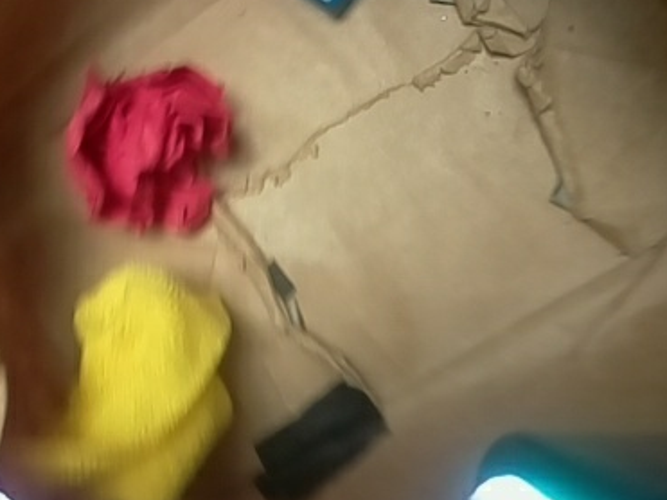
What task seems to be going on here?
Possibly picking up crumpled items

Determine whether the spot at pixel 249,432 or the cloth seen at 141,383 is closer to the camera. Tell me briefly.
The cloth seen at 141,383, by the look of it.

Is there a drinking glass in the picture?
No, there is no drinking glass in view.

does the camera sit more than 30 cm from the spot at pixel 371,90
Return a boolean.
False

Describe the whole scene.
A crumpled pinkish-red item and a ribbed yellow fabric item lie on the left of a brown, cardboard-like surface with torn, wrinkled seams. A dark piece sits near the bottom, and a bit of blue shows at the top edge. The view is somewhat blurry, with a bright teal-white glow in the lower right corner.

